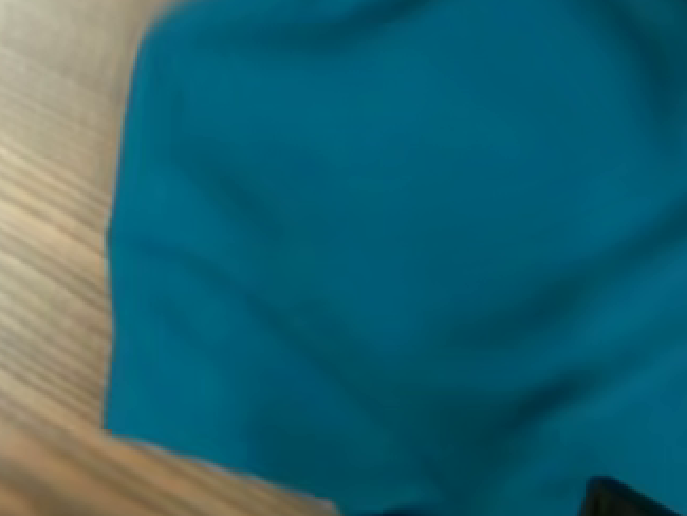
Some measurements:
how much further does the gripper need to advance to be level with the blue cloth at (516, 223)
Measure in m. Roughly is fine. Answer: approx. 0.19 meters
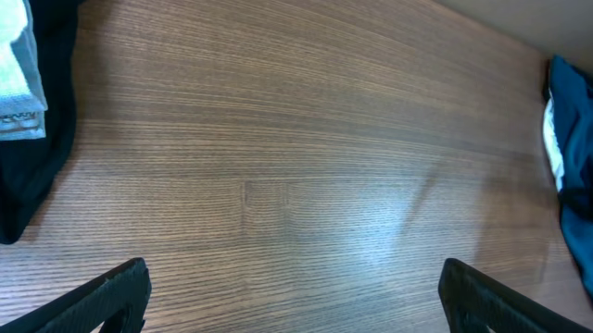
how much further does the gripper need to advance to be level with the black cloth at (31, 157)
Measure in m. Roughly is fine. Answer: approx. 0.07 meters
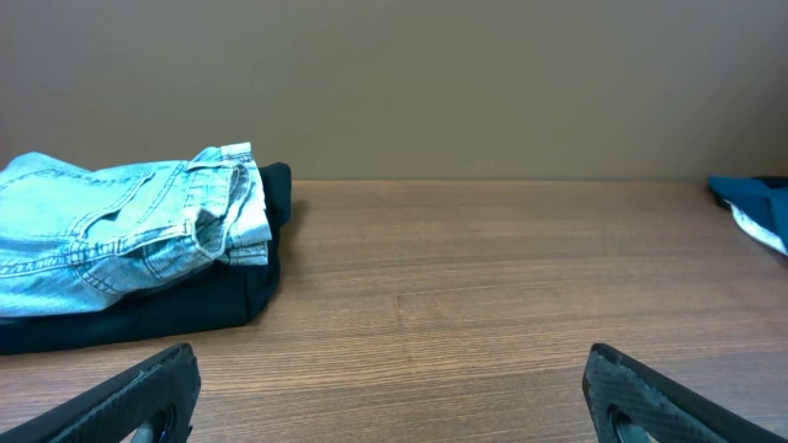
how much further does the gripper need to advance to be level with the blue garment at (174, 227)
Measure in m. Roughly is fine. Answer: approx. 0.18 meters
